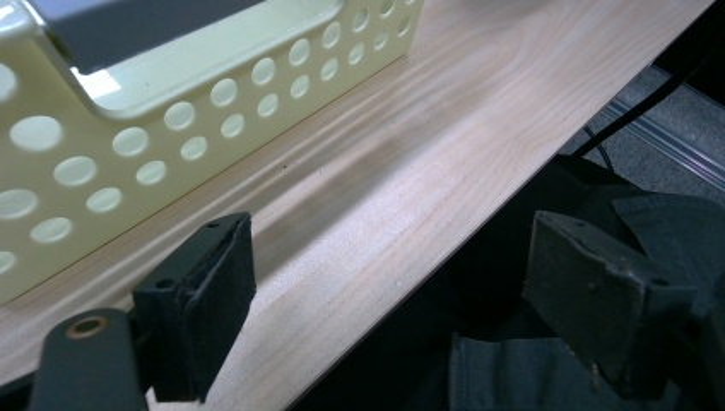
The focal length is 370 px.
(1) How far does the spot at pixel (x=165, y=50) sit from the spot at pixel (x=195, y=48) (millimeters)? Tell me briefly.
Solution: Around 14 millimetres.
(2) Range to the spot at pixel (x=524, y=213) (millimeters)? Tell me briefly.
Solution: Looks like 296 millimetres.
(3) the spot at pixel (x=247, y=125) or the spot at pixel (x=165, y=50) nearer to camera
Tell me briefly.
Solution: It looks like the spot at pixel (x=247, y=125) is nearer.
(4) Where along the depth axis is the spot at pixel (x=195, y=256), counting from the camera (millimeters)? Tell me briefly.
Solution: Looks like 71 millimetres.
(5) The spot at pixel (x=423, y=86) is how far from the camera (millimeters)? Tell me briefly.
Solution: It's roughly 178 millimetres from the lens.
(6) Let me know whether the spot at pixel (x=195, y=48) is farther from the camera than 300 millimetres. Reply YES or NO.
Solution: NO.
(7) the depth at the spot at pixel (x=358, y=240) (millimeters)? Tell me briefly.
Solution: Close to 135 millimetres.
